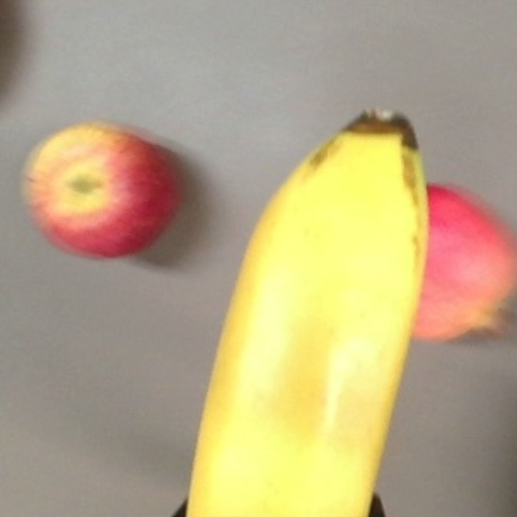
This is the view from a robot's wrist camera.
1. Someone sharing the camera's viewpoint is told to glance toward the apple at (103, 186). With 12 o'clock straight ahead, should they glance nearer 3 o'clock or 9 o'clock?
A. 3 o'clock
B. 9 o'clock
B
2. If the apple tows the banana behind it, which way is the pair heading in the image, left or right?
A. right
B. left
B
